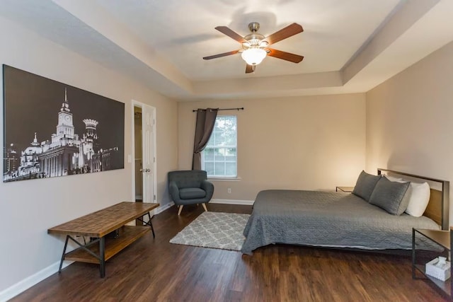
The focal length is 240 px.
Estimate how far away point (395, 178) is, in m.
3.279
